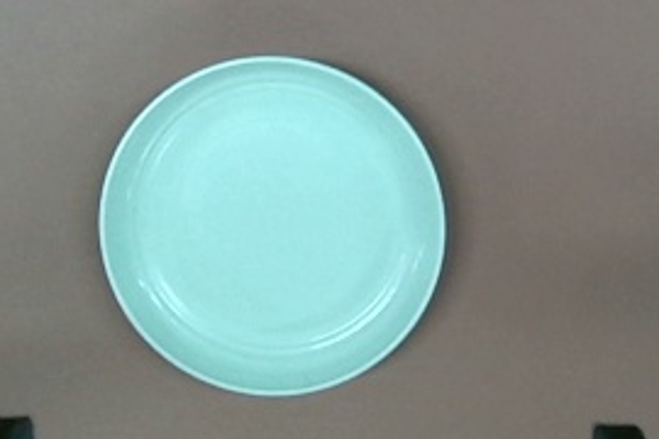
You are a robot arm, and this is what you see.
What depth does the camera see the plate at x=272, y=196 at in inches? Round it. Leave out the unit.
22
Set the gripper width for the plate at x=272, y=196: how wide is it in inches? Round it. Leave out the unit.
8
